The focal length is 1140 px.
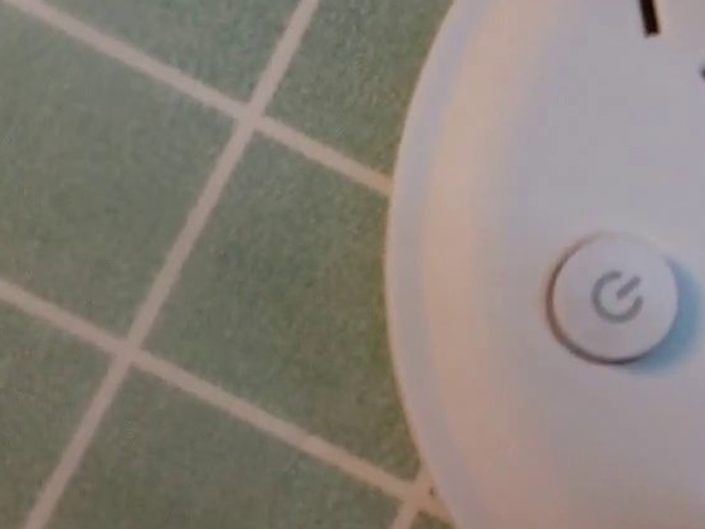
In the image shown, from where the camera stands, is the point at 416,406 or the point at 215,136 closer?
the point at 416,406

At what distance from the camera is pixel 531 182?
5.45 inches

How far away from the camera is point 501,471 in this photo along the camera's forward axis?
13.6cm

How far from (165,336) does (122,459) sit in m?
0.019

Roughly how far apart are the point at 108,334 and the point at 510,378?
0.064 m

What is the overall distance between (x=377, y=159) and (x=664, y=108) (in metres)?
0.047

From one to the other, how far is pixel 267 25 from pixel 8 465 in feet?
0.245

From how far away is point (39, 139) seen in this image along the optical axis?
6.85 inches

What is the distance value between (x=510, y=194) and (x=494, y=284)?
11 mm

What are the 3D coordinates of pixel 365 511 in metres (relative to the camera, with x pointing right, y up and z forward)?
(0.002, -0.036, 0.164)

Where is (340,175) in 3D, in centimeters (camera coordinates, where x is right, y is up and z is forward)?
(-0.2, 1.3, 17.1)

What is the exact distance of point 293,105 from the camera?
17.3 cm

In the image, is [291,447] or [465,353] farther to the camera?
[291,447]

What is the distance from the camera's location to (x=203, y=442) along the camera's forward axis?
0.548ft

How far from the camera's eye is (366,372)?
167 mm

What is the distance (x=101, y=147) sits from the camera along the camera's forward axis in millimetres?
173

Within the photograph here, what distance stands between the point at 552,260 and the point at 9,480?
8.6 cm

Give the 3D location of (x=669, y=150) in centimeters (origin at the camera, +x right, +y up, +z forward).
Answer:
(3.8, 1.4, 13.8)

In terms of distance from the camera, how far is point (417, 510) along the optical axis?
0.538 feet

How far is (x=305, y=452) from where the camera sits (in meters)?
0.166
